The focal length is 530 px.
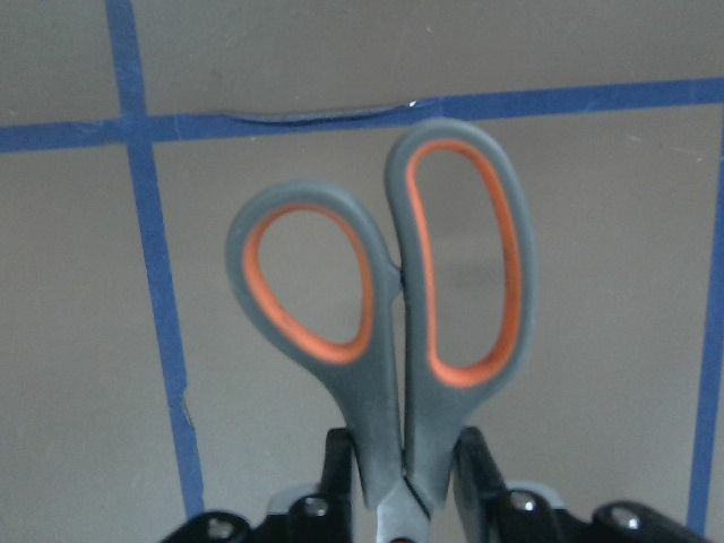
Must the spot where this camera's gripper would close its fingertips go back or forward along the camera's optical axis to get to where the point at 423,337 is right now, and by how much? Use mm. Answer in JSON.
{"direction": "back", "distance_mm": 22}

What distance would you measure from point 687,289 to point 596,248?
0.047 metres

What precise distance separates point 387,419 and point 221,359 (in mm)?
109

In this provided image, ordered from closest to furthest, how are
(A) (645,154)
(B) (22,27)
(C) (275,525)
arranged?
(C) (275,525) < (B) (22,27) < (A) (645,154)

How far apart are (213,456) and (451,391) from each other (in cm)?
14.2

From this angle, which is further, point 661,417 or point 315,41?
point 661,417

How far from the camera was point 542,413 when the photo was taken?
24.0cm

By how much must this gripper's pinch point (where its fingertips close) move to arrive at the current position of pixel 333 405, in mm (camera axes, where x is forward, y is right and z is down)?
(73, -26, 1)

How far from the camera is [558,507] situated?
116 mm

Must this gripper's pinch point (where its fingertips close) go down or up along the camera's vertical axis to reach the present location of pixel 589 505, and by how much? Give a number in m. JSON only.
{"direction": "down", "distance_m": 0.054}

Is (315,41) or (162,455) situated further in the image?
(162,455)

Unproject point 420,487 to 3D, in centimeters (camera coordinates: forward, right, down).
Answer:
(14.4, 1.6, 5.9)

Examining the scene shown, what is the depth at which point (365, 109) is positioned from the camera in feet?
0.675

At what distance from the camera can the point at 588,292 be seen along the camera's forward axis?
22.8 centimetres

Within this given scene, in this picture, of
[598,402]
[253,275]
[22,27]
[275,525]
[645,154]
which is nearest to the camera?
[275,525]

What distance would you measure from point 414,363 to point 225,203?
113 millimetres

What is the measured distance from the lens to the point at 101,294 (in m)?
0.217

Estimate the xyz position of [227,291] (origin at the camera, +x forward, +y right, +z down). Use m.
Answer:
(0.219, -0.057, 0.008)

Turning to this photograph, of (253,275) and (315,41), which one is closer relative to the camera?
(253,275)

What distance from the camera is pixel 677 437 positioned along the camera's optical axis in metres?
0.247

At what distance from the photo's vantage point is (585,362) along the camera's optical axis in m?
0.236

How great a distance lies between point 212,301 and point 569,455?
0.584ft

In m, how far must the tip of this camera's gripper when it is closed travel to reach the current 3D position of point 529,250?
0.089

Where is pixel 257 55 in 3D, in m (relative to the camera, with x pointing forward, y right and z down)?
(0.199, -0.040, -0.083)

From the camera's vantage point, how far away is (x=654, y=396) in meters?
0.241

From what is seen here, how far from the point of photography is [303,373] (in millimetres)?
229

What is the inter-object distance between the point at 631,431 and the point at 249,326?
0.599 feet
